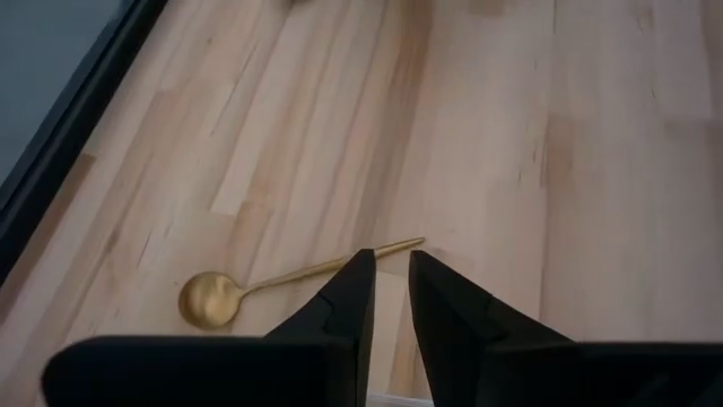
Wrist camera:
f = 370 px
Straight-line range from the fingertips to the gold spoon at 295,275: 17.2 cm.
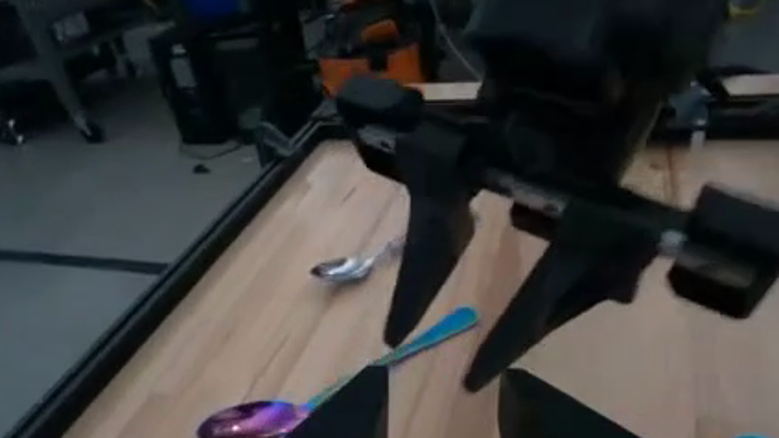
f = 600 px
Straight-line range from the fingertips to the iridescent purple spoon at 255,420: 26.7 cm.
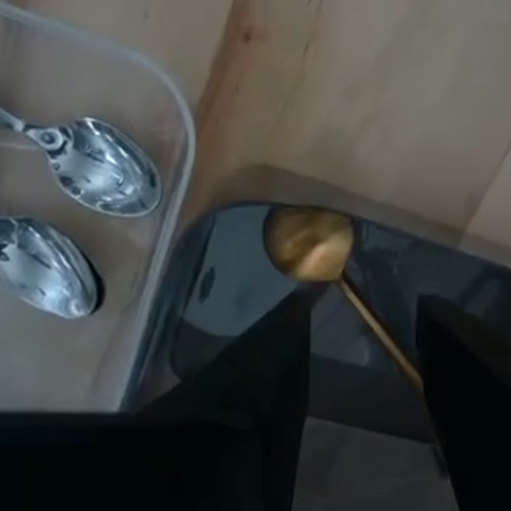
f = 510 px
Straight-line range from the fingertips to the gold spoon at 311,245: 12.3 cm.
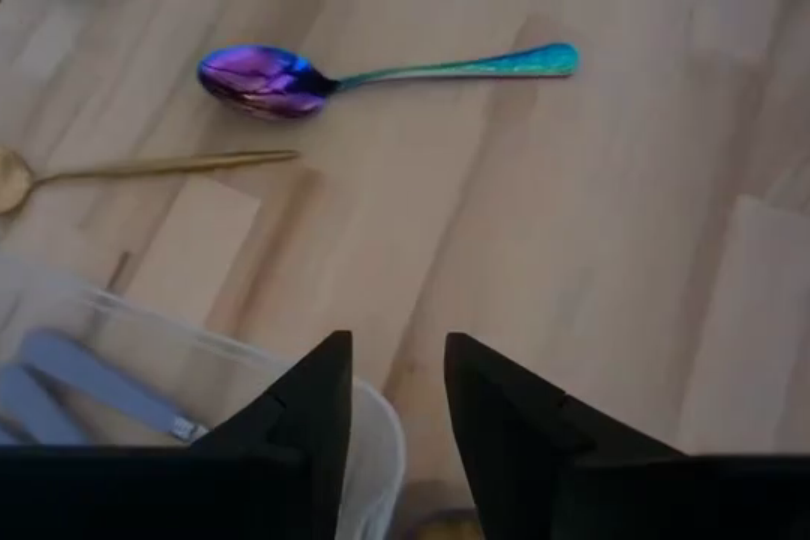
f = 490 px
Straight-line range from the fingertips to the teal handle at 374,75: 20.5 cm.
